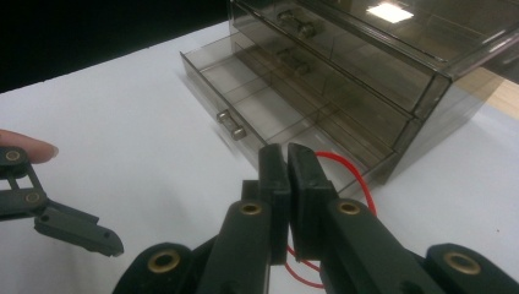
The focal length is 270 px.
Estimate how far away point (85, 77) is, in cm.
31.2
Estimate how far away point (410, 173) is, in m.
0.22
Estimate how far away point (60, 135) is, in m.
0.26
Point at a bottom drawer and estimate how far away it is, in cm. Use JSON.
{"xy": [263, 108], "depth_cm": 27.3}
